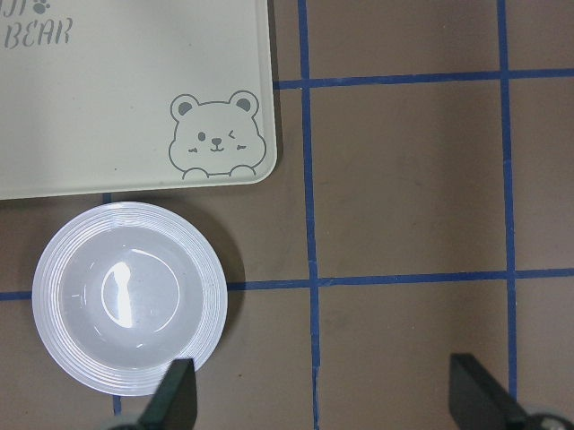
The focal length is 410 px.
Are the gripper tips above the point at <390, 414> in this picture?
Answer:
Yes.
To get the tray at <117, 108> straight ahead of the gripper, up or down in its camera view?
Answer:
It has to go up to point at the tray at <117, 108>.
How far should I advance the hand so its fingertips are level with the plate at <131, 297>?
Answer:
13.1 inches or so.
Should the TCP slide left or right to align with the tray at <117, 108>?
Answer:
Going by the photo, left.
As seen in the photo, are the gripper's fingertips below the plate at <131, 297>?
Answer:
Yes.
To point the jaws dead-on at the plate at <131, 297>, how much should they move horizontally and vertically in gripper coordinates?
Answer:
The sideways and vertical offset from the gripper's axis to the plate at <131, 297> is 8.0 inches left and 2.9 inches down.
